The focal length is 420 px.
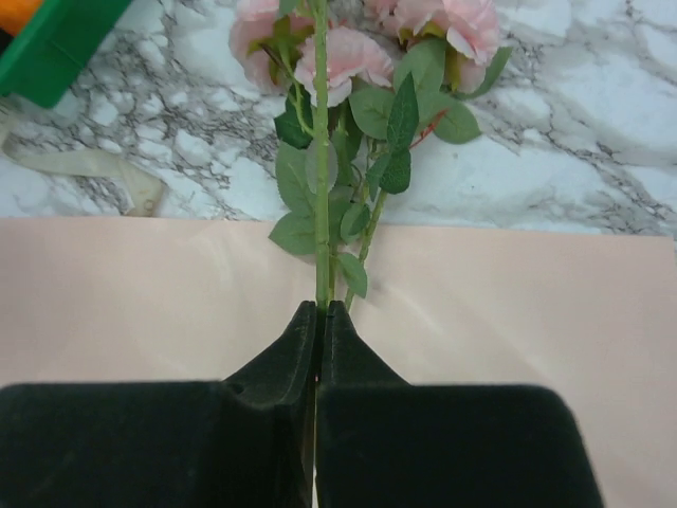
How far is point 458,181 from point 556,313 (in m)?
0.118

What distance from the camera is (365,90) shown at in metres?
0.279

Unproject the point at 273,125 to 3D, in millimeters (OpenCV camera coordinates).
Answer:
(-56, -107, 339)

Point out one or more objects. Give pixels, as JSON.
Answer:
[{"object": "thin green stem", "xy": [321, 212]}]

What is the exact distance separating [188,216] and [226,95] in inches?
4.22

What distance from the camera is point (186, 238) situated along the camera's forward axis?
331 millimetres

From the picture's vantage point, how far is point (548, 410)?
0.033m

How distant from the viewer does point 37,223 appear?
1.149ft

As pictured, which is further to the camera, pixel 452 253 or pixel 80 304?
pixel 80 304

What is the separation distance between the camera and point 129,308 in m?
0.328

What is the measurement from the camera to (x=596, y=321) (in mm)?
286

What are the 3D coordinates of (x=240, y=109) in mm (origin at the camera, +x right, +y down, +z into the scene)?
(-84, -122, 345)

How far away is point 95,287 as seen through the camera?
1.097ft

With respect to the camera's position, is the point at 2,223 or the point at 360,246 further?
the point at 2,223

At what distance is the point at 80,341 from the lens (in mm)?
329

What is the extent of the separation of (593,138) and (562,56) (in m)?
0.070

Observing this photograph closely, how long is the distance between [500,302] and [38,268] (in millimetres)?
371

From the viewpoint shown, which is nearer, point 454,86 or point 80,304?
point 454,86
